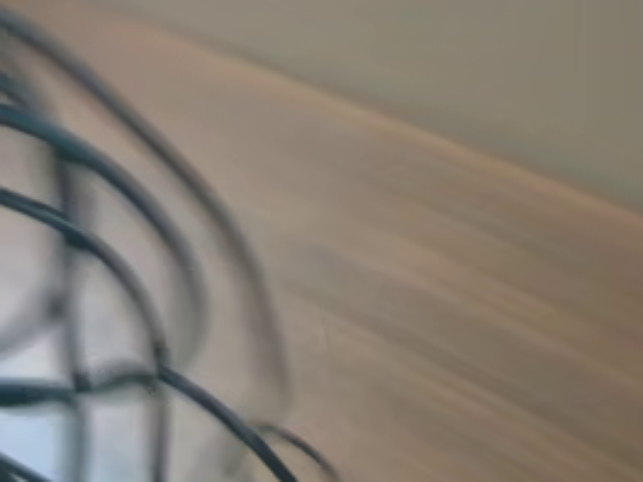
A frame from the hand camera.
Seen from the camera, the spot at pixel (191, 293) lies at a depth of 0.537 meters.
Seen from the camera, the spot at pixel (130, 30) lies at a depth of 0.824 meters.
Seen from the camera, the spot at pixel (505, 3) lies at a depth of 0.602 meters.
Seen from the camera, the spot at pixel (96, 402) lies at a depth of 0.468 meters.
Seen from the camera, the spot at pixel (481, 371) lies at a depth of 0.490 meters.
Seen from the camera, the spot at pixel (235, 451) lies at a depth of 0.444 meters.
